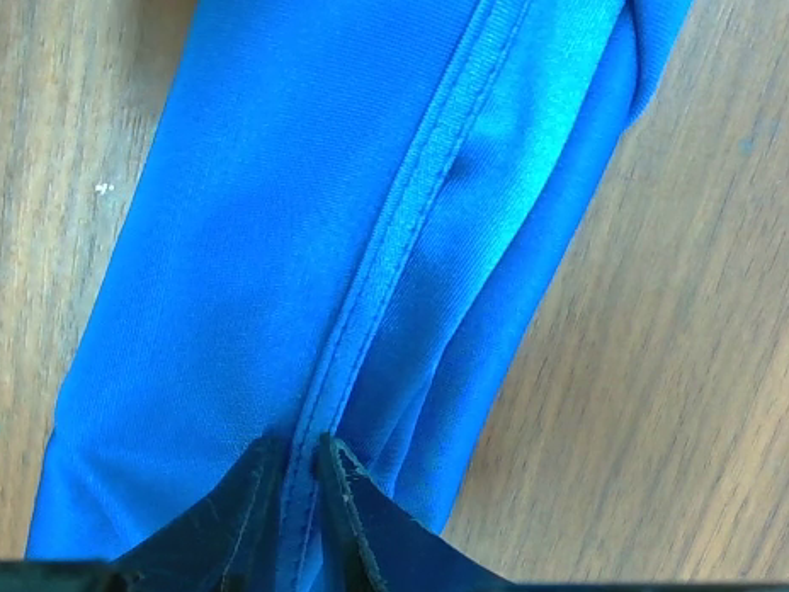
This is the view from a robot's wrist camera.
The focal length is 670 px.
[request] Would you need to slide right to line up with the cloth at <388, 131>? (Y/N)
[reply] Y
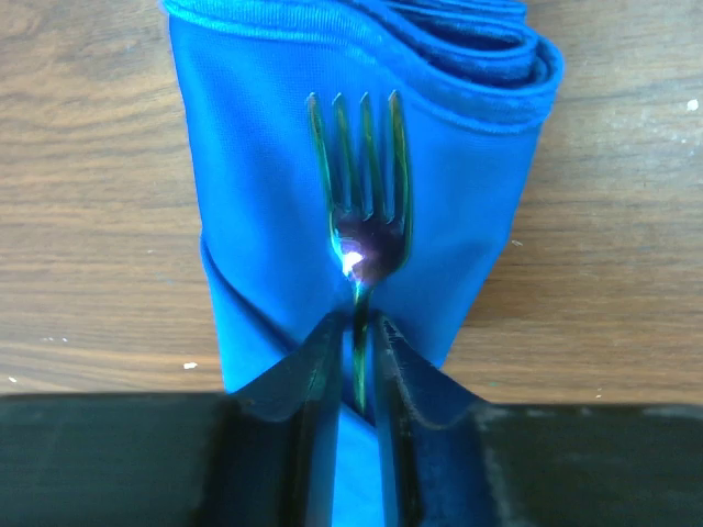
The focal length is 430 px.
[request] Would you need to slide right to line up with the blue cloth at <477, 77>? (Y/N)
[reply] Y
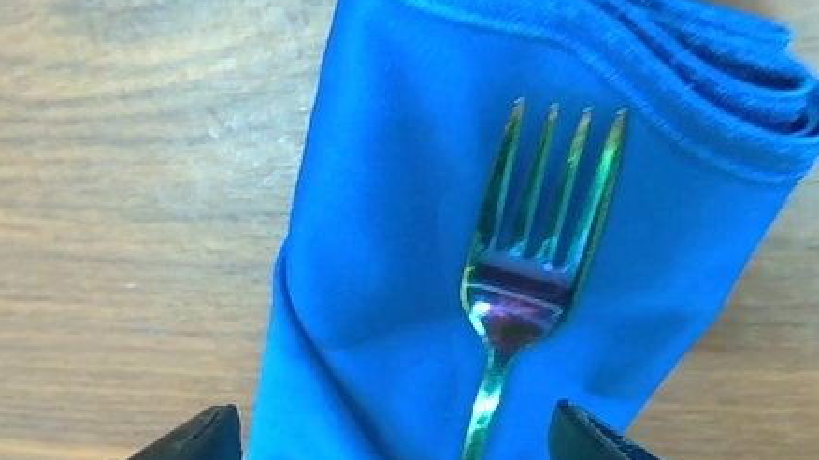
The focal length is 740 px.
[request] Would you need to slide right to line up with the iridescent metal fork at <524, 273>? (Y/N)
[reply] Y
